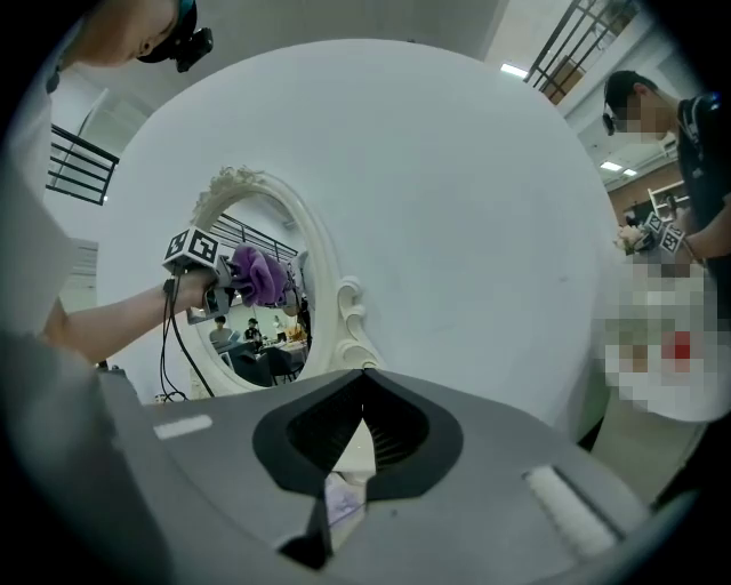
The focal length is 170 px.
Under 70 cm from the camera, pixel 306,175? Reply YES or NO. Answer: YES
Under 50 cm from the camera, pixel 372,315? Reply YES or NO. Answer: YES
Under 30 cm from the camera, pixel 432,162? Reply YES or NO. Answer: NO
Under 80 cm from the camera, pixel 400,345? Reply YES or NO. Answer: YES
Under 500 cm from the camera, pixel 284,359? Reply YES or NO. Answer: YES
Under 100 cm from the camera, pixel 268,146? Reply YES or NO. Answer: YES
